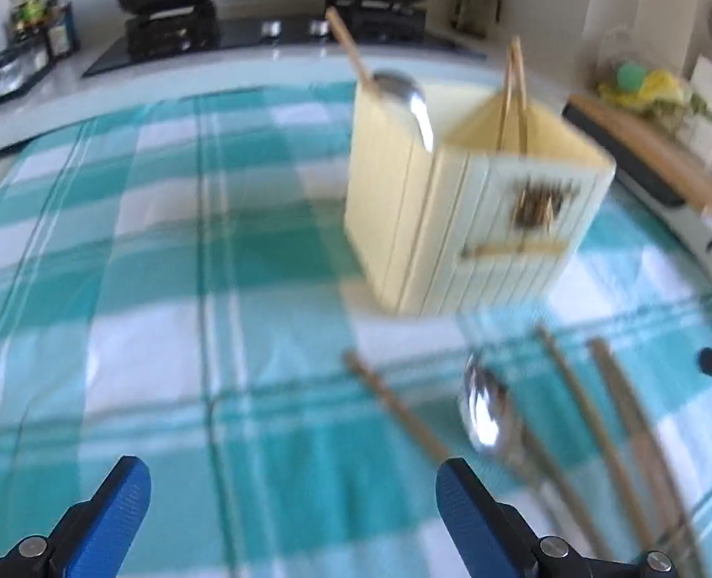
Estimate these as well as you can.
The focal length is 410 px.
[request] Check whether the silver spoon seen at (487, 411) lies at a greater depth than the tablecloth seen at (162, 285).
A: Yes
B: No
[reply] B
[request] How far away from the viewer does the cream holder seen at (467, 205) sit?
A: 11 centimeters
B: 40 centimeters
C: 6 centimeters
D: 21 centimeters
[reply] D
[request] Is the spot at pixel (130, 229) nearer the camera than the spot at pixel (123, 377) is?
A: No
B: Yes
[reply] A
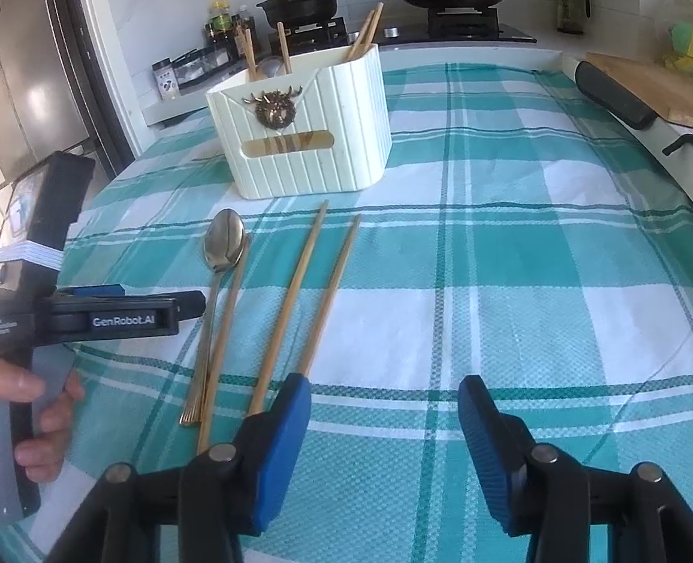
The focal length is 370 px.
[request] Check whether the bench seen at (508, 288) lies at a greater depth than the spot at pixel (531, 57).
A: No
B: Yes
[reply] A
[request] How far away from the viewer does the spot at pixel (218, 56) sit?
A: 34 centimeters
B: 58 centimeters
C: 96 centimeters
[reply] C
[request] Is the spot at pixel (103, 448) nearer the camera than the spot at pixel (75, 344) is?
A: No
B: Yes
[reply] B
